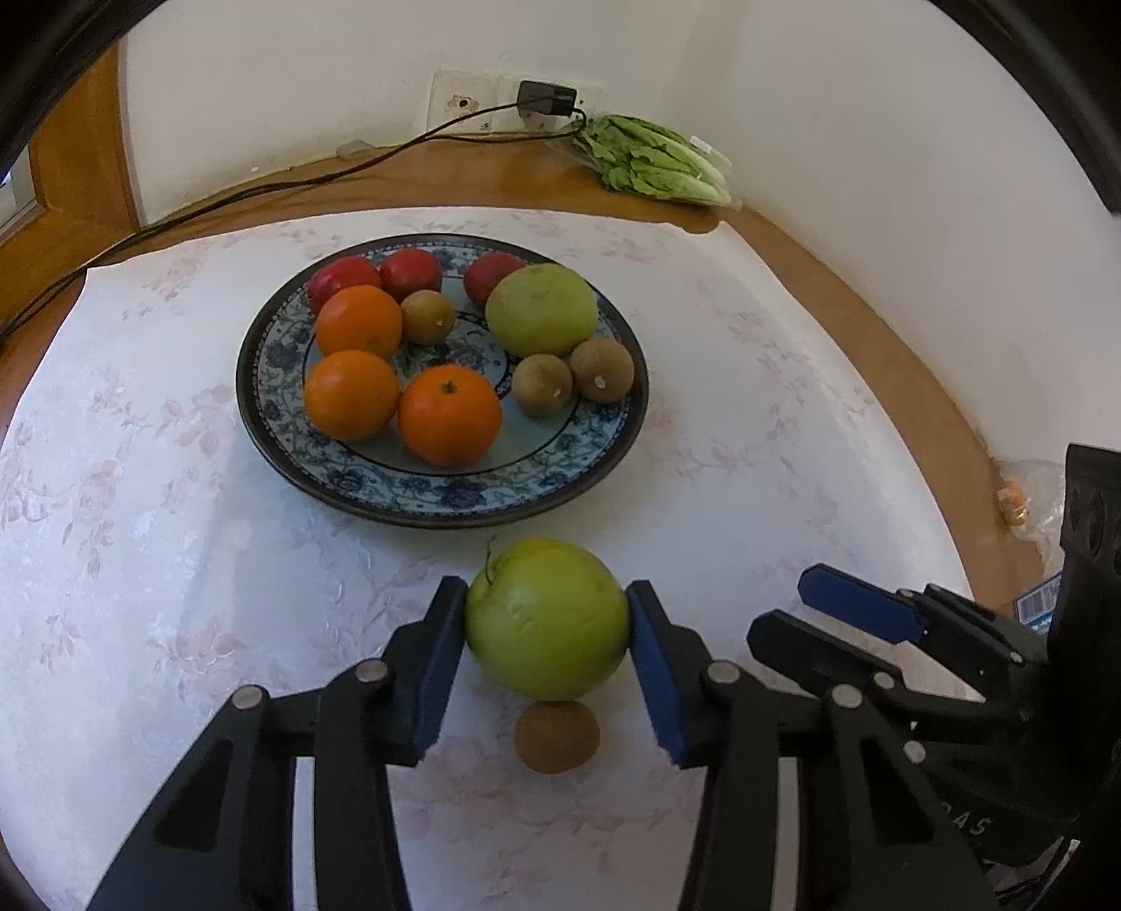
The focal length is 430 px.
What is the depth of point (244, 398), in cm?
12.9
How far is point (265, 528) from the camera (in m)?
0.127
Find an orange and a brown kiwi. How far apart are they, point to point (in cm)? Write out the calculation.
Orange: pixel (449, 413), depth ~ 13.2 cm
Brown kiwi: pixel (543, 378), depth ~ 16.0 cm
Offset in the image plane ~ 3.4 cm
Depth offset = 16.0 - 13.2 = 2.8 cm
Distance = sqrt(offset in the image plane**2 + depth offset**2) = sqrt(3.4**2 + 2.8**2) = 4.4 cm
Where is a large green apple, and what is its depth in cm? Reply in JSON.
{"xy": [546, 608], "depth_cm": 9.6}
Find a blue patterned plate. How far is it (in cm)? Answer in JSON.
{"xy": [539, 463], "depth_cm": 16.0}
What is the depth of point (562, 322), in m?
0.162
